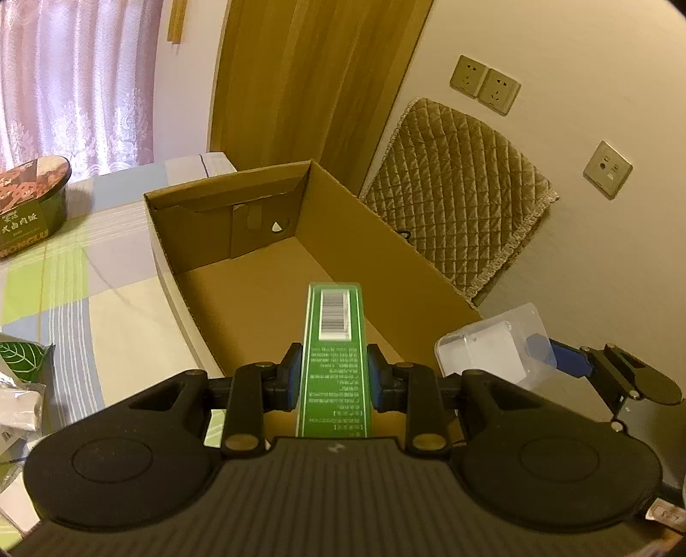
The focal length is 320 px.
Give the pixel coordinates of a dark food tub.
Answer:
(30, 205)

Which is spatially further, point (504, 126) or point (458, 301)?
point (504, 126)

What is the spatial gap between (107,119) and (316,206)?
121.7 centimetres

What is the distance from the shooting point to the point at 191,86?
23.10 inches

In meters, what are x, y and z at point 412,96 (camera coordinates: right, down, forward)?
(0.200, -0.467, 0.736)

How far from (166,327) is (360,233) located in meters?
0.244

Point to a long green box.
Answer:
(335,355)

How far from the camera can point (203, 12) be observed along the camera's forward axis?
46.3 centimetres

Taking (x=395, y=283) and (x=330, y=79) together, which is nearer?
(x=395, y=283)

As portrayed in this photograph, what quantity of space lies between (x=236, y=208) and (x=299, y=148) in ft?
1.408

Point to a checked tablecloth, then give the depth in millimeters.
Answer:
(64, 279), 304 millimeters

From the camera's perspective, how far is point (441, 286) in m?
0.294

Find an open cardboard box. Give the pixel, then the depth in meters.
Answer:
(240, 201), 0.350 meters

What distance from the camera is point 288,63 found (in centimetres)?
53.1

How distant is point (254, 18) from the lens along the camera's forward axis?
1.368 feet

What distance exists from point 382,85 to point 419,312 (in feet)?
2.140

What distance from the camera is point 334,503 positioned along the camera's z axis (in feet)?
0.146

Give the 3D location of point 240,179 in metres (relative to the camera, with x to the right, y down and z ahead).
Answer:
(-0.105, -0.102, 0.327)

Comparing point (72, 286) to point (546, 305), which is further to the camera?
point (546, 305)

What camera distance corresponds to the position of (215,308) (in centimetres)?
35.2

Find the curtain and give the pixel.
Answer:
(77,77)

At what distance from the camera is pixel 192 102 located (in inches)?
23.78
